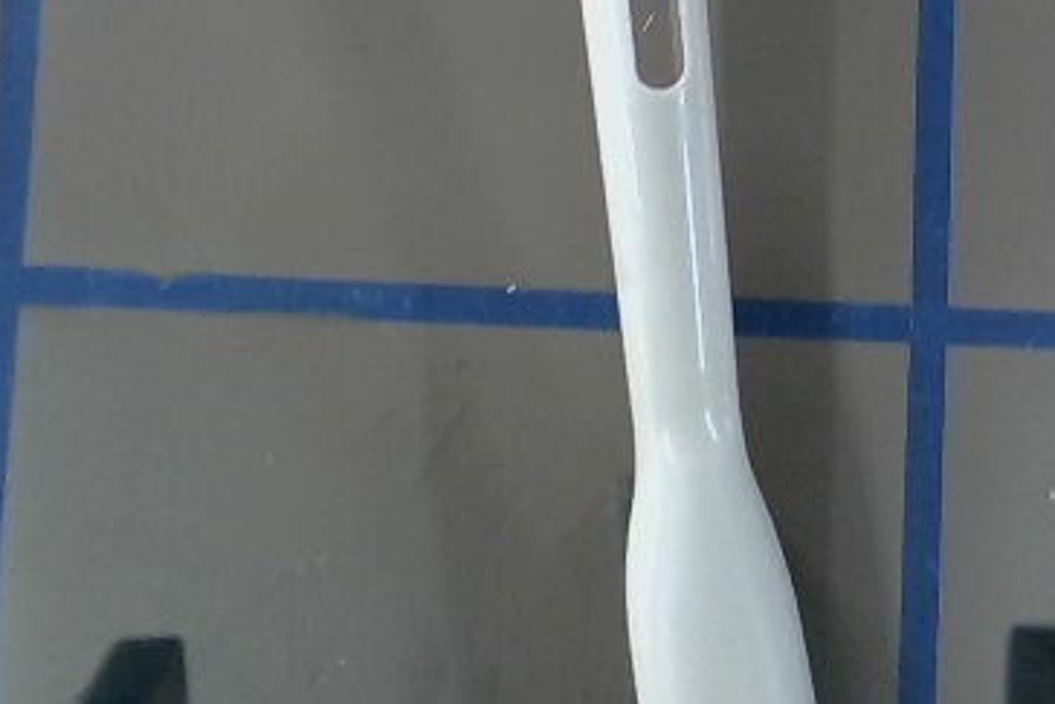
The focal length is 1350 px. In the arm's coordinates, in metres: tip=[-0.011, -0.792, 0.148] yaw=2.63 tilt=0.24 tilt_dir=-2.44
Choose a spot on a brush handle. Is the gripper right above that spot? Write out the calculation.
Brush handle: at (711, 615)
Spot straight below the gripper: (497, 510)
Error right in the picture: about 0.042 m
Error up in the picture: about -0.019 m
Picture right, in the arm's axes = (cos(yaw), sin(yaw)) = (cos(2.63), sin(2.63)) = (-0.872, 0.490)
Picture up, in the arm's axes = (-sin(yaw), cos(yaw)) = (-0.490, -0.872)
Move = error right * picture right + error up * picture up = 0.042 * (-0.872, 0.490) + (-0.019) * (-0.490, -0.872) = (-0.027, 0.037) m
New position = tip + move = (-0.011, -0.792) + (-0.027, 0.037) = (-0.038, -0.755) m
Length of the move = sqrt((-0.027)^2 + 0.037^2) = 0.046 m
Lined up (within 0.02 m)? 0.046 >= 0.02, so no
